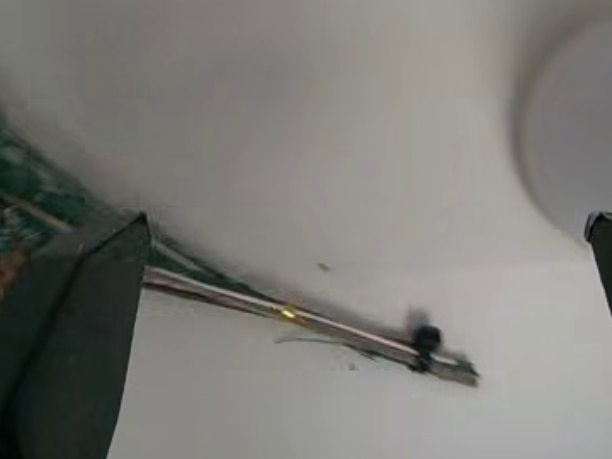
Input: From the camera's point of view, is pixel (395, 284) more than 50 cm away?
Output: No.
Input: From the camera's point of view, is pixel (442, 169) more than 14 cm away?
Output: Yes.
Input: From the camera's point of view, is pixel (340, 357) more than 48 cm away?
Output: No.
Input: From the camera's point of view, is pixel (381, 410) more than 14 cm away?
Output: Yes.
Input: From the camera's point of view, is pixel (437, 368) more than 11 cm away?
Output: Yes.
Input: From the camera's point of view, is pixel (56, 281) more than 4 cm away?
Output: Yes.
